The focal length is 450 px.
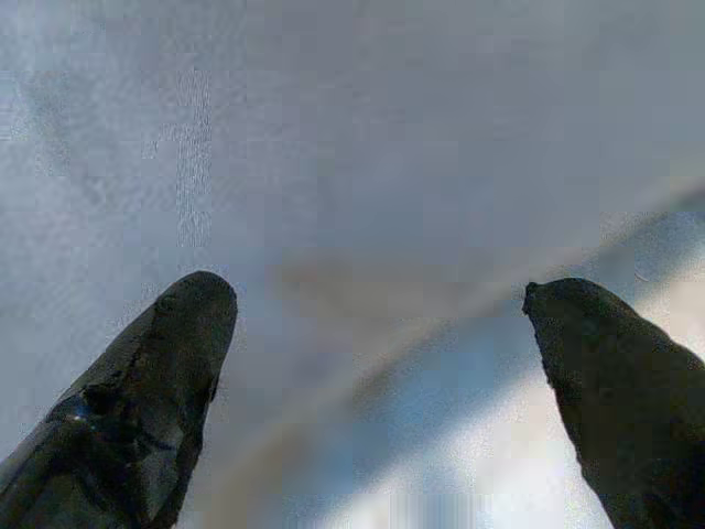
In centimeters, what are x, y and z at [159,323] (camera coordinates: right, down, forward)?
(-3.3, 1.1, 7.6)

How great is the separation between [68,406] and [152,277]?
5.3 cm

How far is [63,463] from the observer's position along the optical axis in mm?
55

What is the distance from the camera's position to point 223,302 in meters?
0.097

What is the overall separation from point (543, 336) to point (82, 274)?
0.110 m

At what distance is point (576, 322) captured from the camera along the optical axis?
0.086 m

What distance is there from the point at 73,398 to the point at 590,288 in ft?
0.304

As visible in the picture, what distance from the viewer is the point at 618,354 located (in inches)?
2.90

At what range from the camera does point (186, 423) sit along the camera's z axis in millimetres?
72

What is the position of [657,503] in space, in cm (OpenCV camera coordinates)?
(4.2, 3.4, 6.3)

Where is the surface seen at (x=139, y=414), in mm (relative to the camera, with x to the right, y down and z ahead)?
(-30, 22, 63)

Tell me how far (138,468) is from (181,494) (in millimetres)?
14

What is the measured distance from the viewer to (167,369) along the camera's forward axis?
0.071 metres

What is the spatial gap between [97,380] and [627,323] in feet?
0.283

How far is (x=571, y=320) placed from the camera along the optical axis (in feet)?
0.286

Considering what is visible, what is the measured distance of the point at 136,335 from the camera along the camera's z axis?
0.242ft

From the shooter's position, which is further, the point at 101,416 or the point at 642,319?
the point at 642,319

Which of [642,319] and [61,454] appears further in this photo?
[642,319]

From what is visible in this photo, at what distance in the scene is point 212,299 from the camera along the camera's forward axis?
0.092 m
